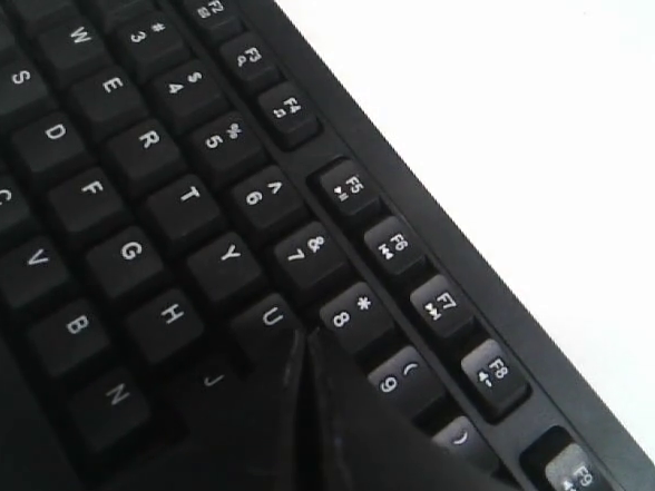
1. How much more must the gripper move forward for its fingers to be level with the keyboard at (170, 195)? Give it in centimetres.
approx. 3.2 cm
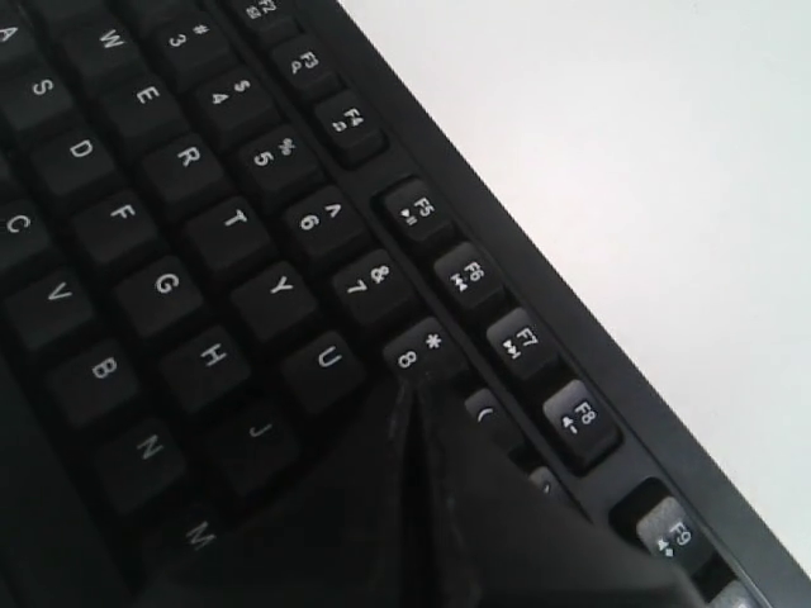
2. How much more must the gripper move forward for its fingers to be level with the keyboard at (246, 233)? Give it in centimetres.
approx. 3.1 cm
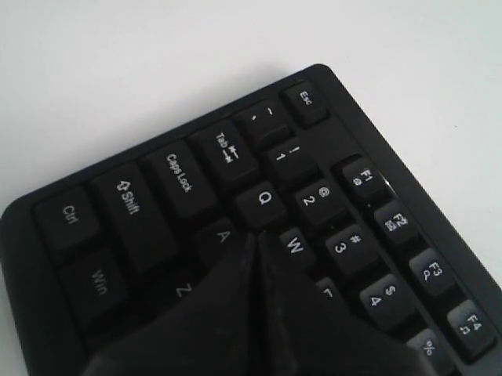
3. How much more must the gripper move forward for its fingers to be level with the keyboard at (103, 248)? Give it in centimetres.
approx. 0.8 cm
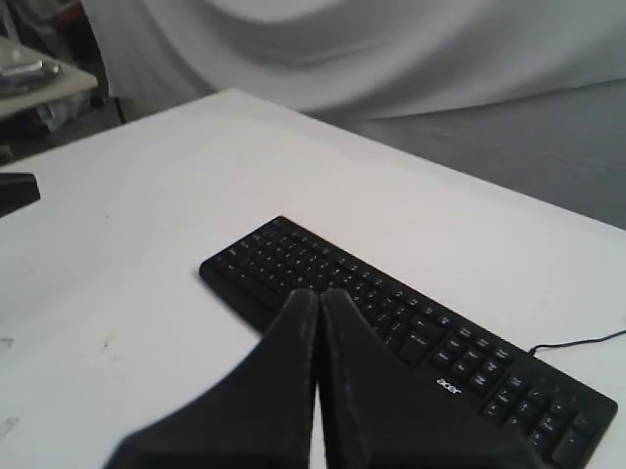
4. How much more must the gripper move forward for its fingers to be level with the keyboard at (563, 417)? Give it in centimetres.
approx. 20.3 cm
